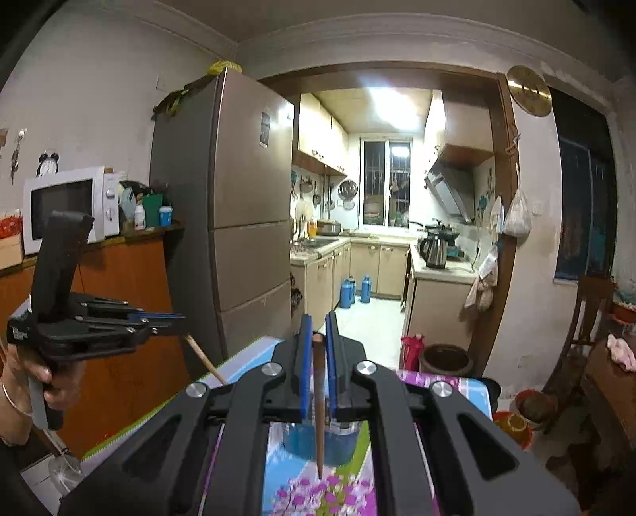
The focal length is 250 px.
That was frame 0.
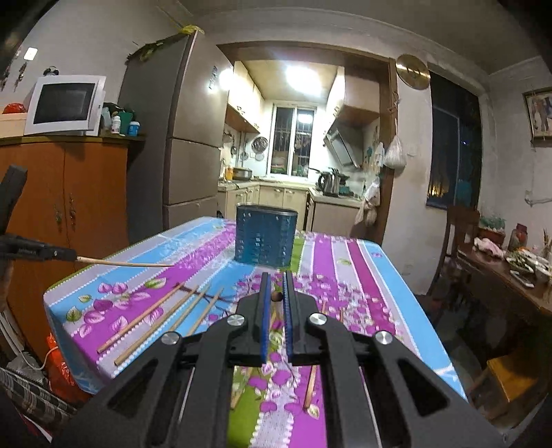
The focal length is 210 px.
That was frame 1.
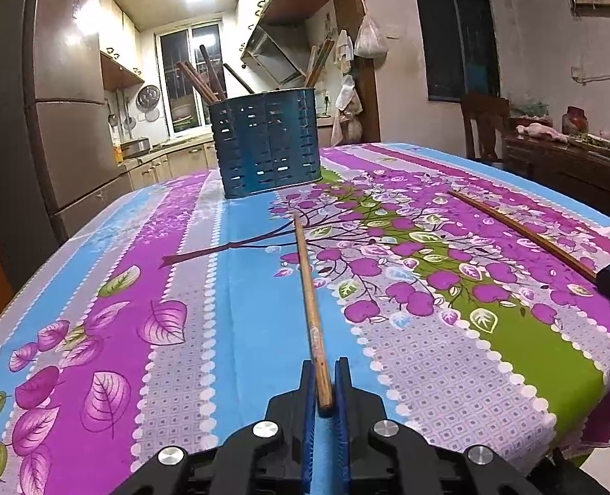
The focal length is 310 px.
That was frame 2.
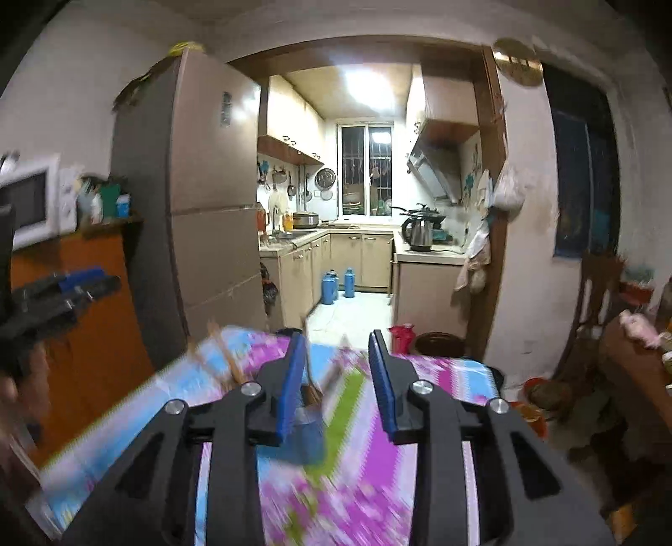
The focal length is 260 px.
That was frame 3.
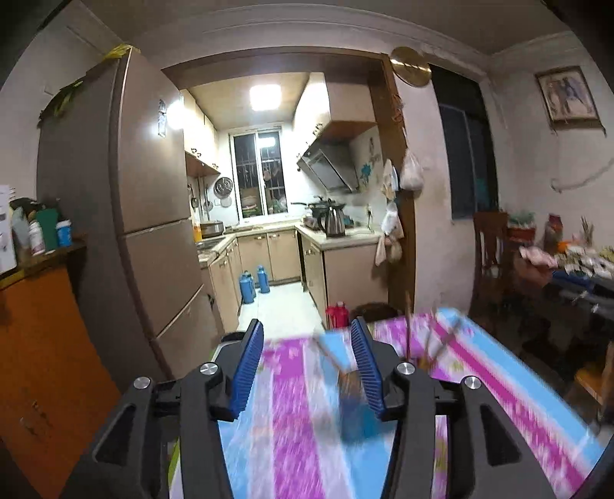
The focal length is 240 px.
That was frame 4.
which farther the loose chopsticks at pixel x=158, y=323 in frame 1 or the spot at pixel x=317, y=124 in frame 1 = the spot at pixel x=317, y=124 in frame 1
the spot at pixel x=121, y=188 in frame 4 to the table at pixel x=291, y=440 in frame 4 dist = 31 inches
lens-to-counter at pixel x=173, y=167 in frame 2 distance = 116 inches
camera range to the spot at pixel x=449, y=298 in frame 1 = 48 inches
